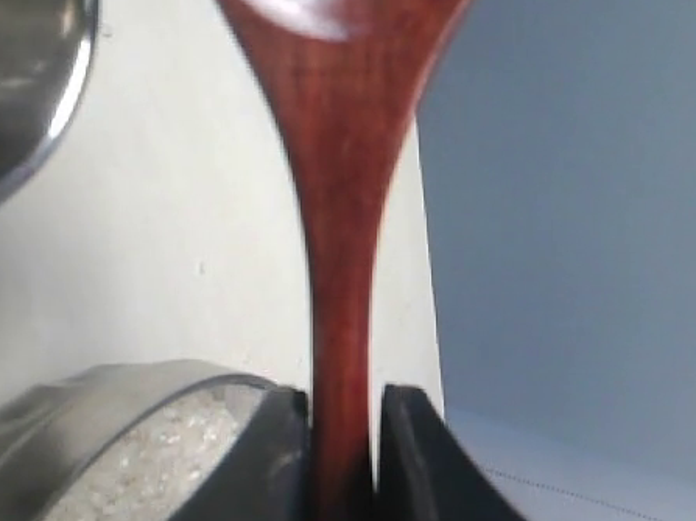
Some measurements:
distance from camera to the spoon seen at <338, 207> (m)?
The depth is 0.093 meters.
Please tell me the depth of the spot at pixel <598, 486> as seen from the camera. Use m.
Maybe 0.933 meters.
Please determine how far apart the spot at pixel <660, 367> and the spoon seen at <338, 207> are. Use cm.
It's about 76.2 centimeters.
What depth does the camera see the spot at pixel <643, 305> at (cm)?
About 73.9 centimeters.
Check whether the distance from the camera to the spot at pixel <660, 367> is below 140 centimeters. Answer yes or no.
Yes
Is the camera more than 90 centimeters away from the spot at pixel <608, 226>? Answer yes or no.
No
